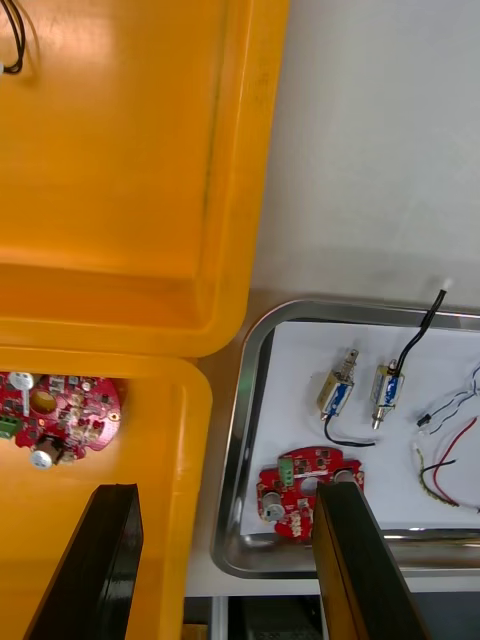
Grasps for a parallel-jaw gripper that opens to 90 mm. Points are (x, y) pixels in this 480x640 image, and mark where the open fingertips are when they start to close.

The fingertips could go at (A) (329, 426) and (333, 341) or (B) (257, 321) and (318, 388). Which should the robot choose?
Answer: A

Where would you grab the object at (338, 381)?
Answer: [[314, 375], [358, 390]]

